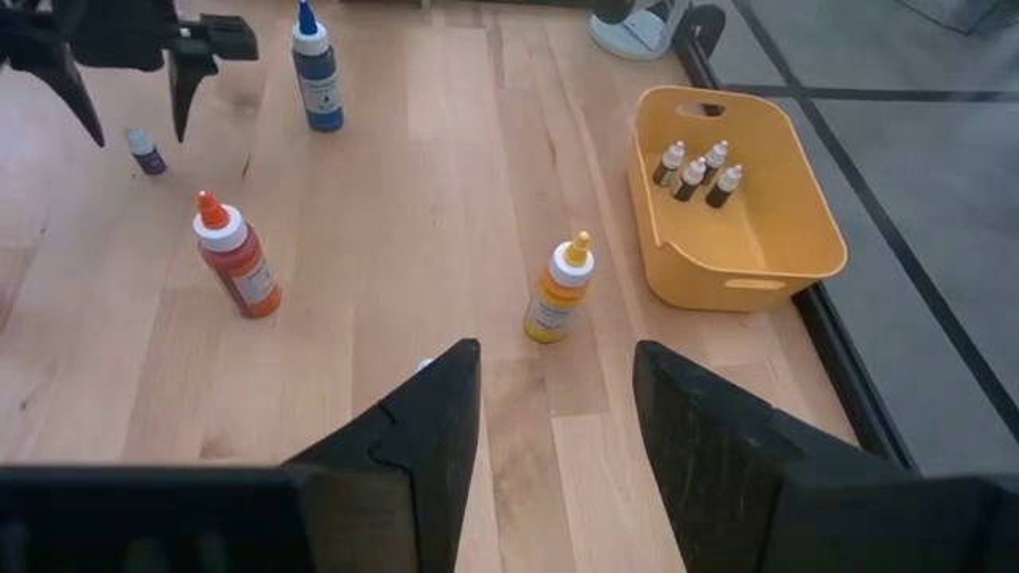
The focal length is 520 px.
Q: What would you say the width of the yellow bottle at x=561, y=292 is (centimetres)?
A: 3.1
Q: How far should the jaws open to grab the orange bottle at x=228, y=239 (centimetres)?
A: 3.2
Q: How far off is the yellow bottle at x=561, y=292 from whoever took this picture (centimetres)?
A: 34.6
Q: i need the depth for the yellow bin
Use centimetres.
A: 47.8
